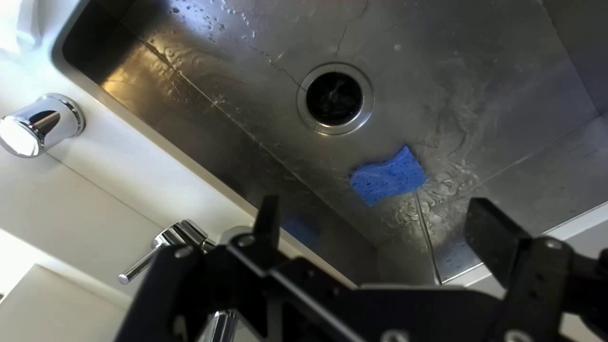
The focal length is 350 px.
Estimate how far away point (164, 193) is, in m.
0.415
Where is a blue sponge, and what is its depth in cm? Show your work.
Pixel: (388, 177)
Edge pixels: (356, 193), (419, 163)
Apparent span = √((419 − 356)² + (193 − 163)²) = 70 px
Actual span ≈ 11.5 cm
Distance = focal length × actual span ÷ apparent span = 350 × 11.5 ÷ 70 = 57.5 cm
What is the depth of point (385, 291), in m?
0.097
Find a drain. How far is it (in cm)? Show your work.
Pixel: (334, 97)
Edge pixels: (297, 98), (373, 98)
Apparent span = 373 − 297 = 76 px
Actual span ≈ 11.4 cm
Distance = focal length × actual span ÷ apparent span = 350 × 11.4 ÷ 76 = 52.5 cm
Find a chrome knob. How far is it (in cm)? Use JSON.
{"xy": [43, 126], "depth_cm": 31.7}
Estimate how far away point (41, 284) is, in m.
0.331
